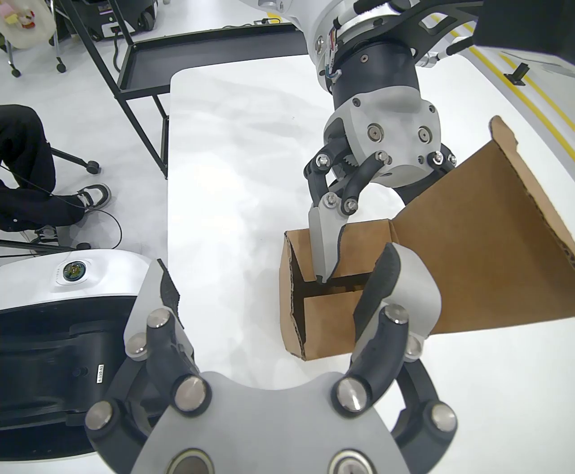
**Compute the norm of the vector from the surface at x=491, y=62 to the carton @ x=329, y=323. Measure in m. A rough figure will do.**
Close to 2.49 meters.

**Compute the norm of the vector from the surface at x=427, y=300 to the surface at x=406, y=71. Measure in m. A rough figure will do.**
Close to 0.14 meters.

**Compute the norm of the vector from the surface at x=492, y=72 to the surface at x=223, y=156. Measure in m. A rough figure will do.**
Close to 2.31 meters.

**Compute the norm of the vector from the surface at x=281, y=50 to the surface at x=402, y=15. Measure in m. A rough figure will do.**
Close to 0.92 meters.

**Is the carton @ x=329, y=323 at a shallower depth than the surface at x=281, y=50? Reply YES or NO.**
YES.

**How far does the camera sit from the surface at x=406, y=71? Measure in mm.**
Its depth is about 129 millimeters.

